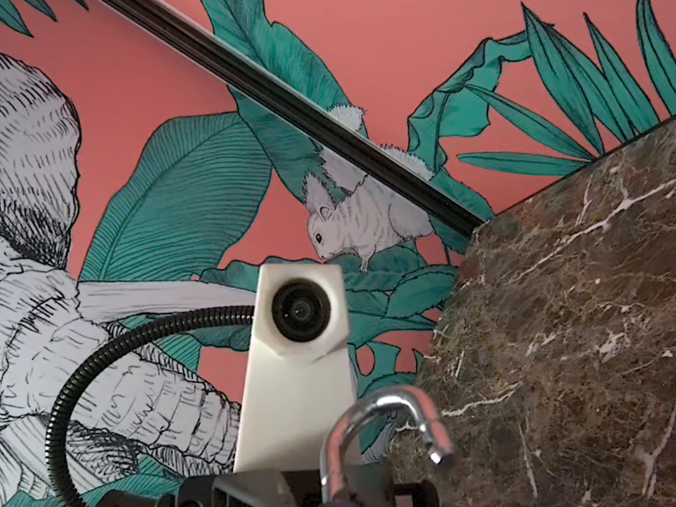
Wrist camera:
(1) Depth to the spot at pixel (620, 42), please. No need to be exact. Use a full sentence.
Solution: Measured from the camera, the spot at pixel (620, 42) is 0.57 m away.
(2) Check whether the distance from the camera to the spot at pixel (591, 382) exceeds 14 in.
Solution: yes
